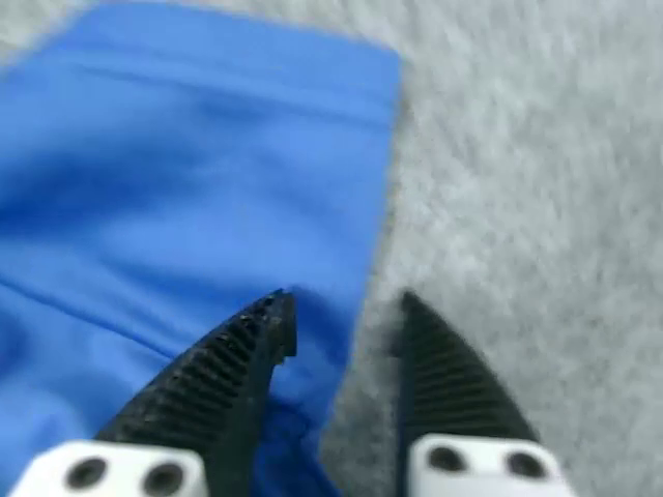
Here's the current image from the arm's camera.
The nearer to the camera, of point x=220, y=461 and point x=415, y=225, is point x=220, y=461.
The distance of point x=415, y=225 from point x=628, y=309 is about 3 inches.
Point x=337, y=130 sits 5 inches from the camera.
The direct distance between point x=220, y=461 and point x=610, y=436 works out to 5 inches.
Measured from the camera, point x=641, y=411 is 6 inches away.
